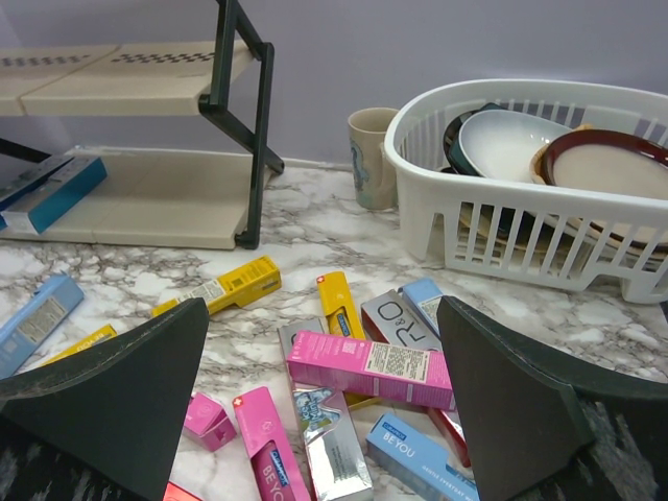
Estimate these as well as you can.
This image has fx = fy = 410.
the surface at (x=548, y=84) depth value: 62.3 centimetres
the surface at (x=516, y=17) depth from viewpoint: 59.2 centimetres
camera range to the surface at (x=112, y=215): 66.1 centimetres
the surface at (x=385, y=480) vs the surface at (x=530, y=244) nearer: the surface at (x=385, y=480)
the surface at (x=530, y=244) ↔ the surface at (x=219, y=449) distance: 39.6 centimetres
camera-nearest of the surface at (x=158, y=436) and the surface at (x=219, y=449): the surface at (x=158, y=436)
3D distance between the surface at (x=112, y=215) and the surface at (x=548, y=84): 71.9 centimetres
